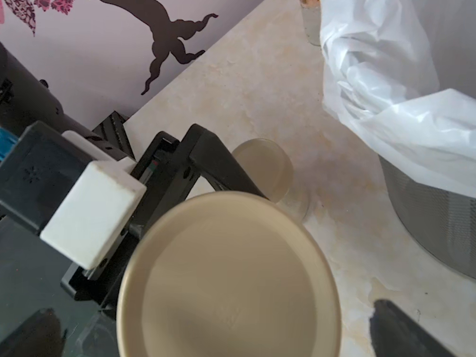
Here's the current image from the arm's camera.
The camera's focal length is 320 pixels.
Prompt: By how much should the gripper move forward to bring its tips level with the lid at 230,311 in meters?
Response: 0.015

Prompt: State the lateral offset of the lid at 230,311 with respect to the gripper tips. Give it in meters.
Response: right: 0.004

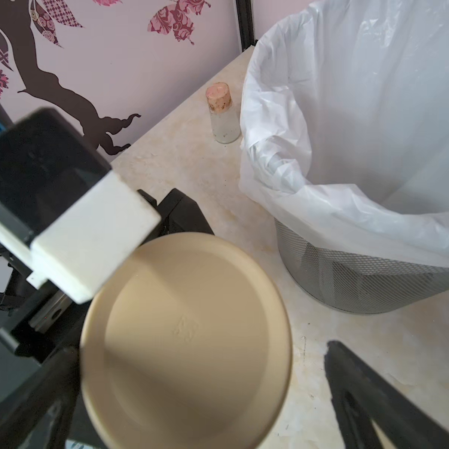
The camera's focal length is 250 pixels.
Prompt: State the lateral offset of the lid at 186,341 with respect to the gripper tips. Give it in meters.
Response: left: 0.006

